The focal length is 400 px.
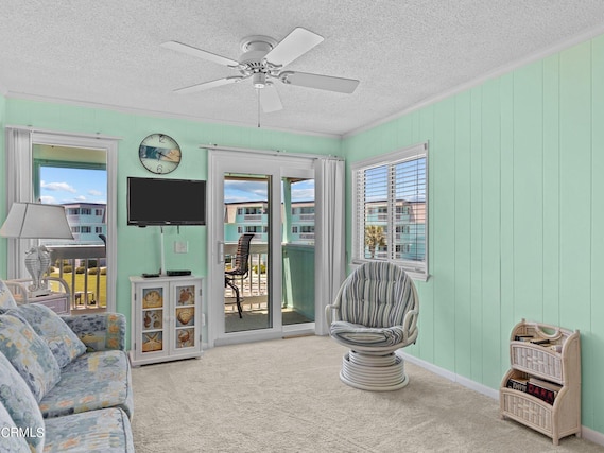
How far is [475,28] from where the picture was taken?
2.46 metres

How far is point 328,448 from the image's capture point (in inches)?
92.8

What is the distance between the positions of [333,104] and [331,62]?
1.02 meters

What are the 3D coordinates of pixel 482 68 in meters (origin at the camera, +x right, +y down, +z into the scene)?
(1.35, -1.19, 3.08)

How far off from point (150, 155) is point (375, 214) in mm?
2546

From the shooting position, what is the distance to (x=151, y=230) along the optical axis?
13.7 ft

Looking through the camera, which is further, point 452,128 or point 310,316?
point 310,316

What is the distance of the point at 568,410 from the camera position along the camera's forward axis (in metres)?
2.48

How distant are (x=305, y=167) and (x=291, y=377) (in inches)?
101

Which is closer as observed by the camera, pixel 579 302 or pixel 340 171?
pixel 579 302

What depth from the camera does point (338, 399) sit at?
3.07m

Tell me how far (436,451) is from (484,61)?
8.55 feet

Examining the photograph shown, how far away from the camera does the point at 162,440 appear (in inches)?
95.3

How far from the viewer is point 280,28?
7.87ft

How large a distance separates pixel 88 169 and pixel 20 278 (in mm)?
1365

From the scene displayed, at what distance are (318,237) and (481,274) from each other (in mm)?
2135

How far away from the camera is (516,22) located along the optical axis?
2.41m

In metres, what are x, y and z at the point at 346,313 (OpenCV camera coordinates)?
(0.42, 0.82, 3.82)

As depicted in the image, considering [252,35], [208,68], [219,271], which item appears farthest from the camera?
[219,271]

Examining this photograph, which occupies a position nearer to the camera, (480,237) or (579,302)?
(579,302)

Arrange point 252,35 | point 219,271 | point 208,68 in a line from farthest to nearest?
point 219,271
point 208,68
point 252,35

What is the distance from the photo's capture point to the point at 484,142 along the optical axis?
325cm

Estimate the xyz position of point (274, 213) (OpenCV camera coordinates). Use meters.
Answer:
(-0.34, -0.15, 4.87)
